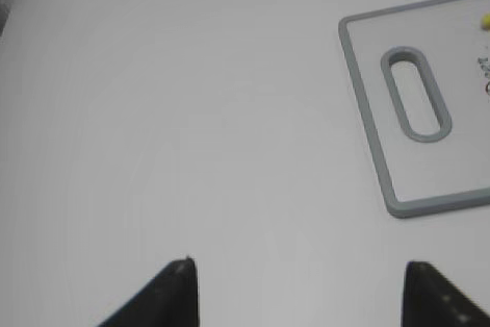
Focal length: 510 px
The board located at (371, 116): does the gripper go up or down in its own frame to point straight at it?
down
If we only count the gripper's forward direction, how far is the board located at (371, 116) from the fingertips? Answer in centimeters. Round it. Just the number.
31
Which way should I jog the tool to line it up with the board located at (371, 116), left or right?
right
